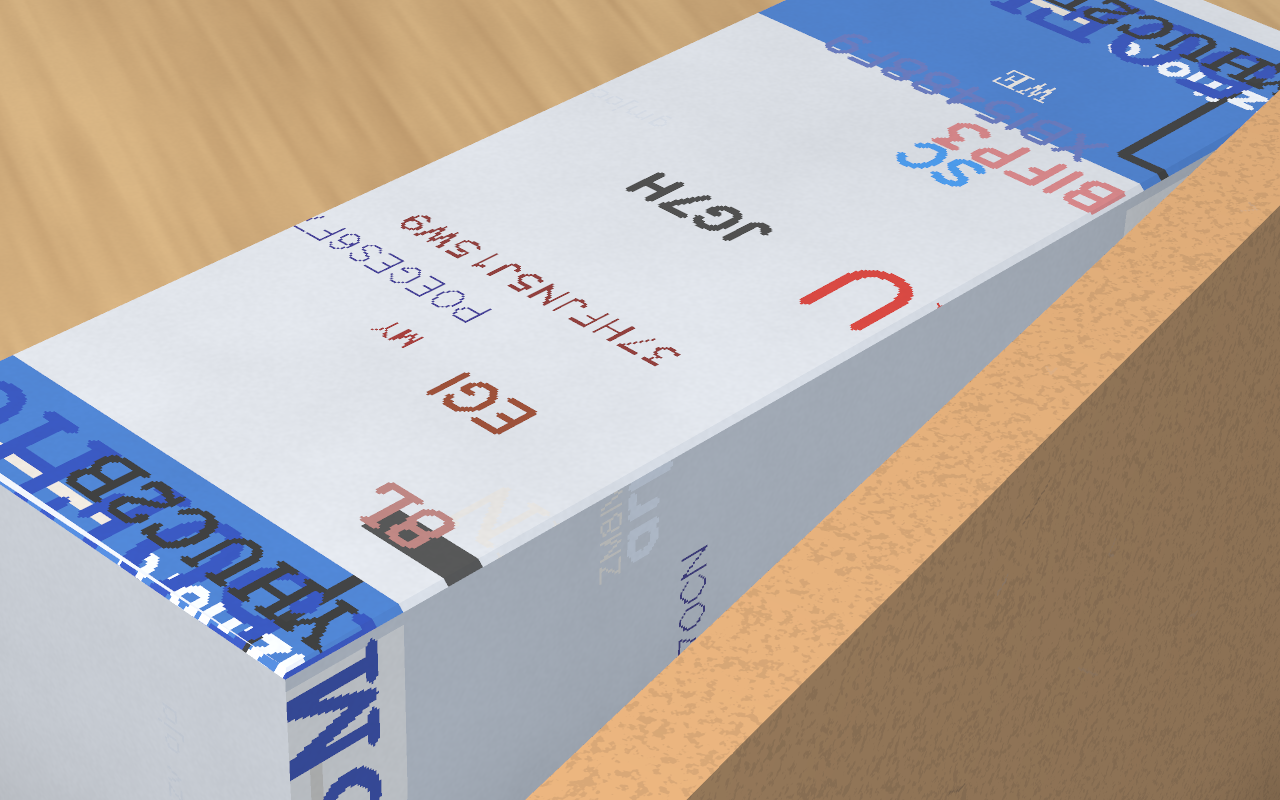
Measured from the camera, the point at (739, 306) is 16.6 inches away.
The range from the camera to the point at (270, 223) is 22.4 inches.
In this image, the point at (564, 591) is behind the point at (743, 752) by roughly 4.8 inches.
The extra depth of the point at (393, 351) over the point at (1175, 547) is 2.4 inches.
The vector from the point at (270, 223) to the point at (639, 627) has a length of 7.4 inches.
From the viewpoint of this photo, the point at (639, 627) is 15.9 inches away.
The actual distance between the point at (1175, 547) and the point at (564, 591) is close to 3.1 inches.
